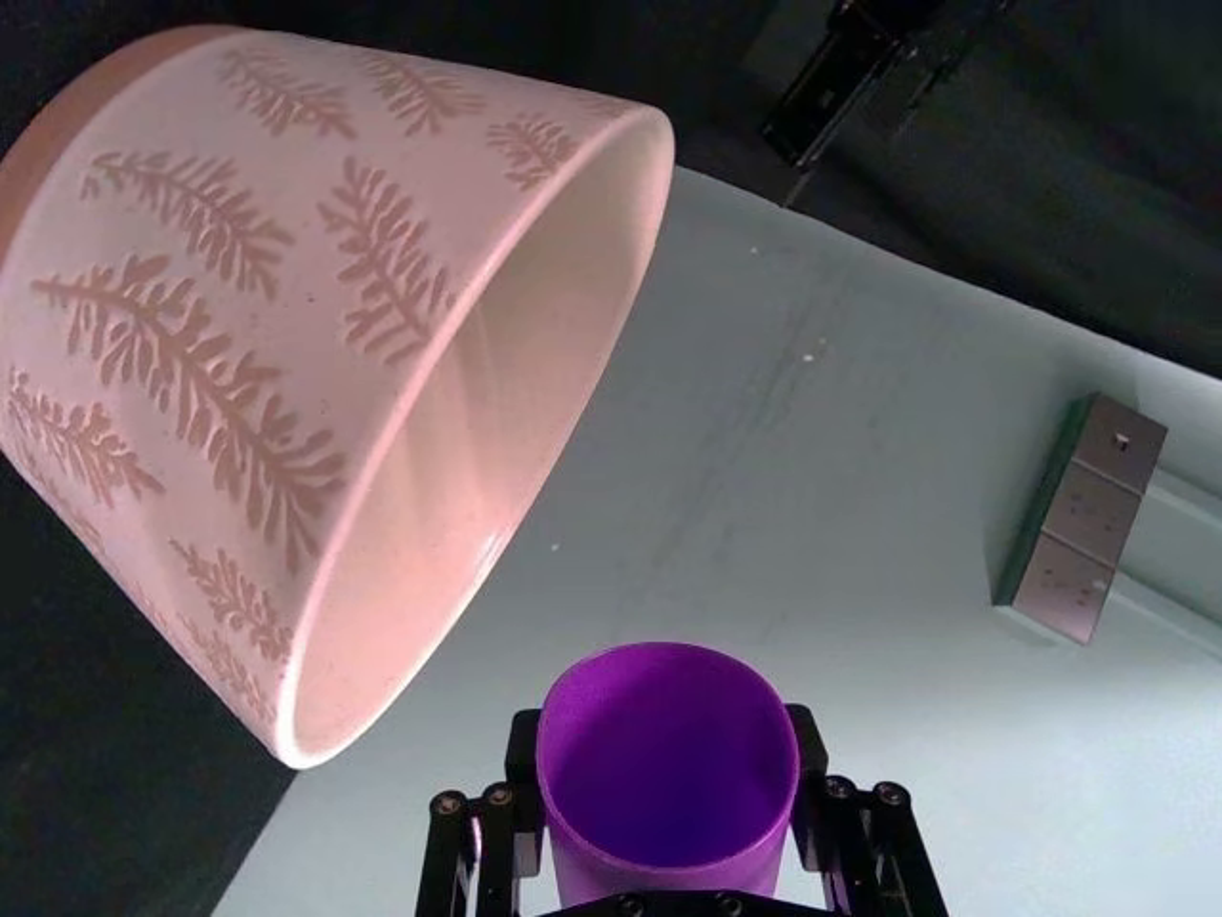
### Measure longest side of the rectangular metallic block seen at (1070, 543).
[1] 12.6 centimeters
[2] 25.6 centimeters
2

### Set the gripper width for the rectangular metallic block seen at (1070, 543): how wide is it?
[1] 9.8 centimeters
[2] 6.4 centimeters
1

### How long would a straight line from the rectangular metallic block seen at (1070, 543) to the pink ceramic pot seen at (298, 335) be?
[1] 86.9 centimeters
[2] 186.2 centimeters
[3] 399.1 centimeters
1

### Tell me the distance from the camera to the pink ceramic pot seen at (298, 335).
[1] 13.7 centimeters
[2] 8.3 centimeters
2

